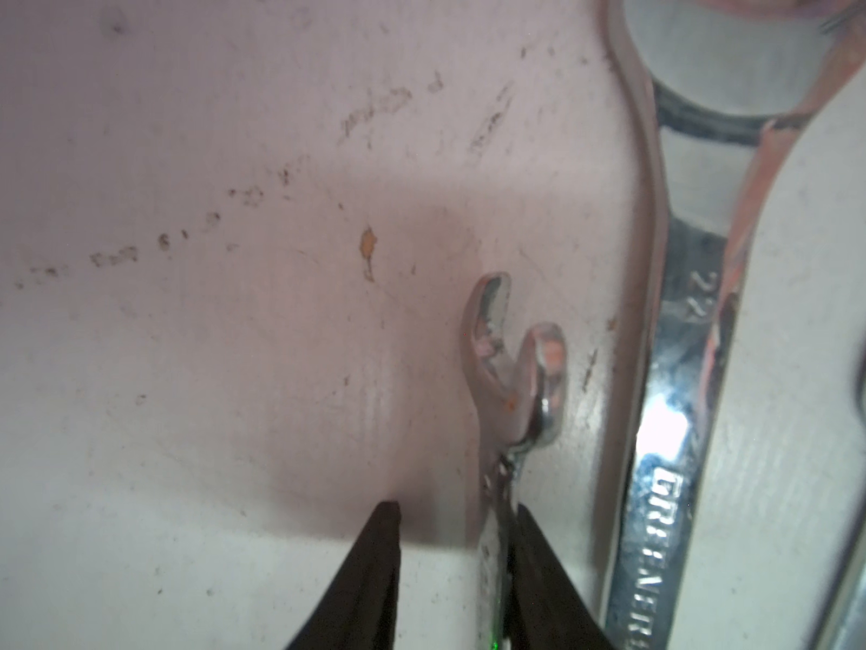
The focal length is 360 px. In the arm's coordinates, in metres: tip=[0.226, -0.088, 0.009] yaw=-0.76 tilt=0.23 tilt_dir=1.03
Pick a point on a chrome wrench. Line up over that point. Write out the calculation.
Chrome wrench: at (731, 69)
Where the gripper would land: (449, 517)
Gap right in the image ≈ 0.052 m
Gap up in the image ≈ 0.098 m
Image right, in the arm's axes = (cos(yaw), sin(yaw)) = (cos(-0.76), sin(-0.76)) = (0.725, -0.689)
Image up, in the arm's axes = (-sin(yaw), cos(yaw)) = (0.689, 0.725)
Move = gap right × image right + gap up × image up = 0.052 × (0.725, -0.689) + 0.098 × (0.689, 0.725) = (0.105, 0.035) m
Target = tip + move = (0.226, -0.088) + (0.105, 0.035) = (0.331, -0.053) m
Distance to move = √(0.105² + 0.035²) = 0.111 m
Lined up before the move (within 0.02 m)? 0.111 ≥ 0.02, so no
